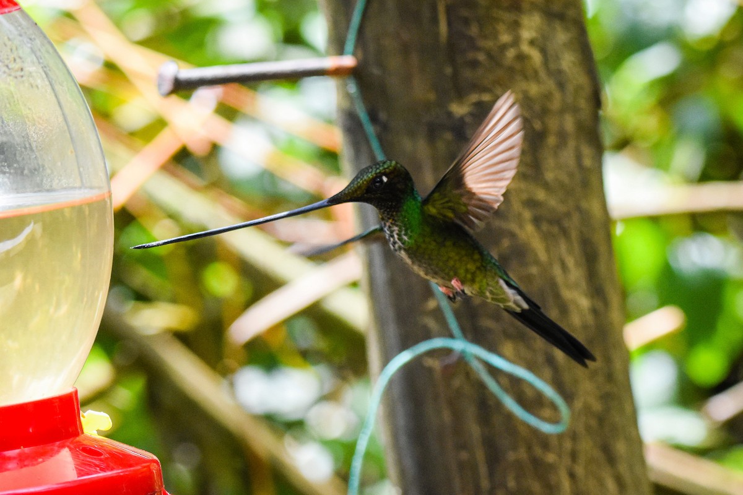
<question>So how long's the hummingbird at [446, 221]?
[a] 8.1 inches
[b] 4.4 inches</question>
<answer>a</answer>
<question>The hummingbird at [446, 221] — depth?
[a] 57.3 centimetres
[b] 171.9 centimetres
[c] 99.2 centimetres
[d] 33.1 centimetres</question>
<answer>a</answer>
